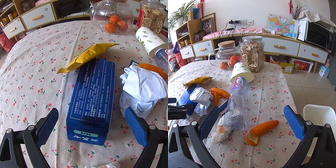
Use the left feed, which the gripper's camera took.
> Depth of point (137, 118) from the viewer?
Looks like 0.077 m.
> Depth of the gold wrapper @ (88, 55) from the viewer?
Looks like 0.130 m.
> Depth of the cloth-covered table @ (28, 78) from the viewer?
Looks like 0.199 m.
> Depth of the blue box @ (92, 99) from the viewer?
Looks like 0.115 m.
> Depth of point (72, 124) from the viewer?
Looks like 0.104 m.
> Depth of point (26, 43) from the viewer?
Looks like 0.290 m.
